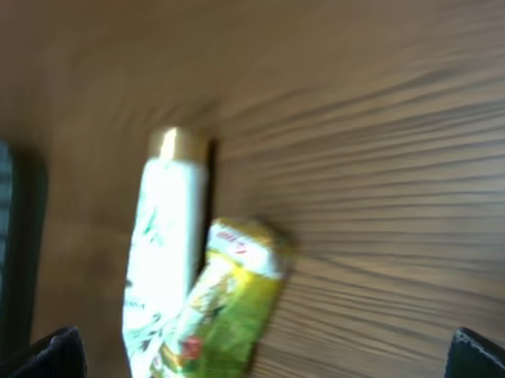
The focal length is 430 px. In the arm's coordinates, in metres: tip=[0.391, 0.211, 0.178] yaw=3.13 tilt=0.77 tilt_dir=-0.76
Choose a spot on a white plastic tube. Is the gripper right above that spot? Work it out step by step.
White plastic tube: at (165, 250)
Spot straight below the gripper: (449, 273)
Error right in the image ≈ -0.198 m
Error up in the image ≈ 0.006 m
Image right, in the arm's axes = (cos(yaw), sin(yaw)) = (cos(3.13), sin(3.13)) = (-1.000, 0.012)
Image up, in the arm's axes = (-sin(yaw), cos(yaw)) = (-0.012, -1.000)
Move = error right × image right + error up × image up = -0.198 × (-1.000, 0.012) + 0.006 × (-0.012, -1.000) = (0.198, -0.008) m
Goal = tip + move = (0.391, 0.211) + (0.198, -0.008) = (0.589, 0.203) m
Distance to move = √(0.198² + (-0.008)²) = 0.198 m
Lined up (within 0.02 m)? 0.198 ≥ 0.02, so no
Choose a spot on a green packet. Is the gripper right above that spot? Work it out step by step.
Green packet: at (201, 361)
Spot straight below the gripper: (449, 273)
Error right in the image ≈ -0.145 m
Error up in the image ≈ -0.065 m
Image right, in the arm's axes = (cos(yaw), sin(yaw)) = (cos(3.13), sin(3.13)) = (-1.000, 0.012)
Image up, in the arm's axes = (-sin(yaw), cos(yaw)) = (-0.012, -1.000)
Move = error right × image right + error up × image up = -0.145 × (-1.000, 0.012) + (-0.065) × (-0.012, -1.000) = (0.146, 0.063) m
Goal = tip + move = (0.391, 0.211) + (0.146, 0.063) = (0.537, 0.274) m
Distance to move = √(0.146² + 0.063²) = 0.159 m
Lined up (within 0.02 m)? 0.159 ≥ 0.02, so no
